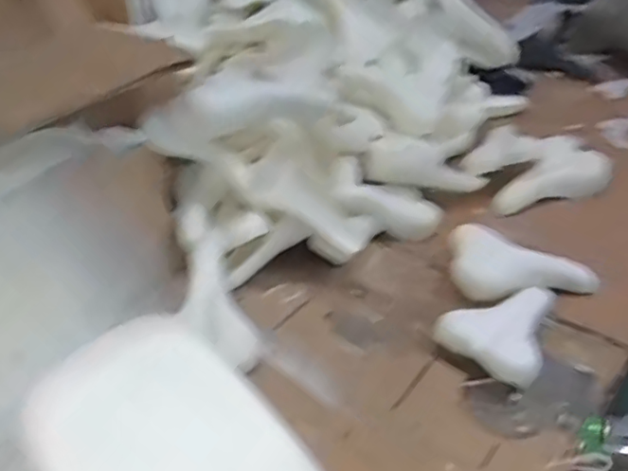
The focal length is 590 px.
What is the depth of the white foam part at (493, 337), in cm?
96.4
